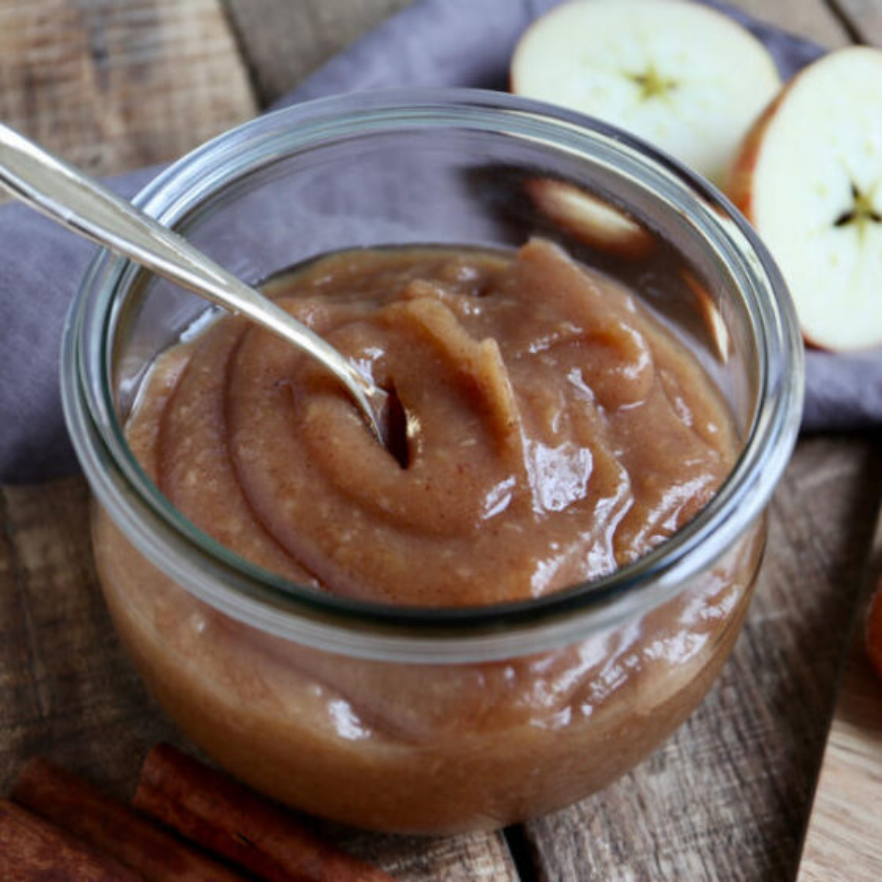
distance camera the jar rim
(Unit: centimetres) 26.8 centimeters
Estimate how far from the lens the clear glass jar located at (x=408, y=663) is. (Unit: centimetres) 27.6 centimeters
What distance is the point at (x=443, y=493) from the camera at in centimetres? 29.4 centimeters
Looking at this photo, what's the depth of the point at (x=76, y=380) in centimetres? 29.3 centimeters
What's the distance between the brown apple butter located at (x=432, y=528) and the clear glass jar located at (x=408, y=663) in centimetres? 2.4 centimeters
What distance is there between the point at (x=859, y=103) and the jar rim located at (x=377, y=618) in centimetres? 18.8 centimeters
Can you tell how far the point at (x=859, y=103) is from the camera in centimetres? 40.4 centimeters
